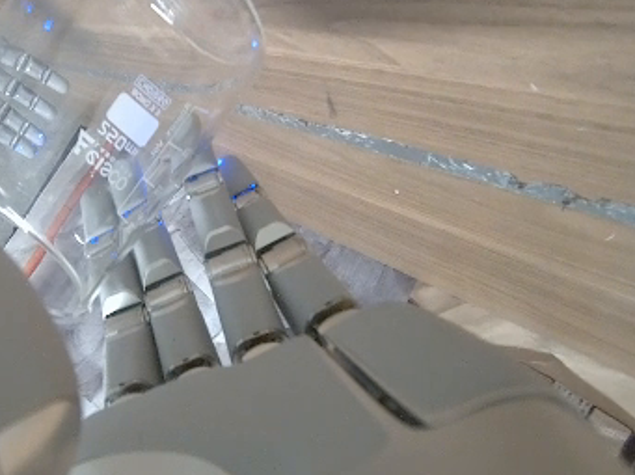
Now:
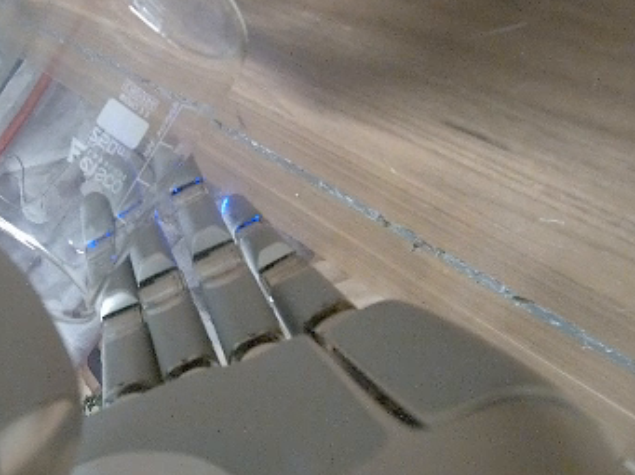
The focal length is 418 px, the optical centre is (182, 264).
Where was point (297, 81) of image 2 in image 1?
[405, 5]
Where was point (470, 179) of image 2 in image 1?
out of view
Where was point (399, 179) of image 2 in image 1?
[542, 100]
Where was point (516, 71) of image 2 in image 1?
out of view
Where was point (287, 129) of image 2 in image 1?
[389, 89]
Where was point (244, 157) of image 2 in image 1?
[333, 160]
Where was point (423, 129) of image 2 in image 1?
out of view
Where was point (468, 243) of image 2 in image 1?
out of view
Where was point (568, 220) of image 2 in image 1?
out of view
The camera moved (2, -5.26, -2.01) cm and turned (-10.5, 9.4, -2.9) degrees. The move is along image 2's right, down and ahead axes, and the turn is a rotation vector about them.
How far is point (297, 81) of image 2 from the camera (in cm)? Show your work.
Same point in image 1: (405, 5)
Lens distortion: small, but non-square pixels can throw off triangulation
Estimated depth ≈ 19.2 cm
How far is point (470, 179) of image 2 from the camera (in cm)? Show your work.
Same point in image 1: out of view, so can't triangulate
Estimated depth ≈ 16.8 cm
